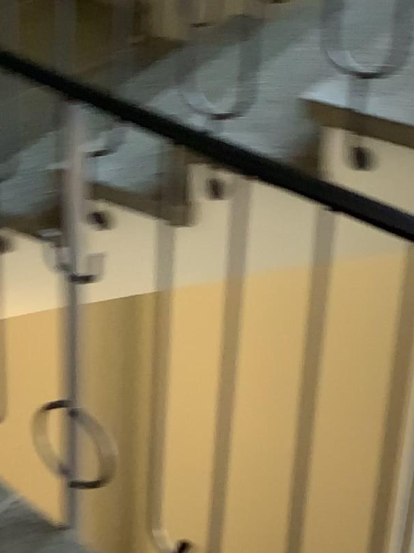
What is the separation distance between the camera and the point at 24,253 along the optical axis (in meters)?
2.71

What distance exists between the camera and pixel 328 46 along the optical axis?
107 inches

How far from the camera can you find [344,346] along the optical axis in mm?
4615

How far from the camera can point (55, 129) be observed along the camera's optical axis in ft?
9.87

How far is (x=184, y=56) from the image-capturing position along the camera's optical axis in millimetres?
3358

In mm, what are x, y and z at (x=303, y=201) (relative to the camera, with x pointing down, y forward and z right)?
(-154, 2271, 200)

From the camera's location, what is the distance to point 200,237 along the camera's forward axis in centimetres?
242

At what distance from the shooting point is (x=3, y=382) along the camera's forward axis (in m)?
2.51

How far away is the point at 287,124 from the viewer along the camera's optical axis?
234 centimetres

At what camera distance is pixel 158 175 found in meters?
2.48
